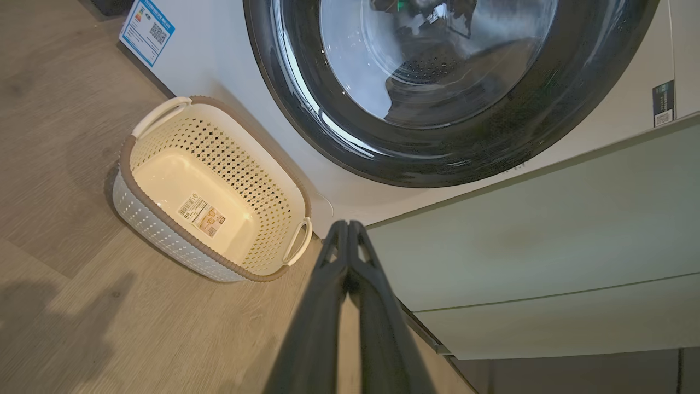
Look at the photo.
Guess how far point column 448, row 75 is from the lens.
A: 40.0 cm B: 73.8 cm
A: 40.0 cm
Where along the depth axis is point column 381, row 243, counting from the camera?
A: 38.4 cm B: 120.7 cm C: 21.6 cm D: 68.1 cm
D: 68.1 cm
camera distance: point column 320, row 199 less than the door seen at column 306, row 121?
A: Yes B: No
B: No
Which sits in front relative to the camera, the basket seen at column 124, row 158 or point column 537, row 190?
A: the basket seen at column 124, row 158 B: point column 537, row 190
A: the basket seen at column 124, row 158
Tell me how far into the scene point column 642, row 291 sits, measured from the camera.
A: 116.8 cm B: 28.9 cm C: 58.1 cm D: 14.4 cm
C: 58.1 cm
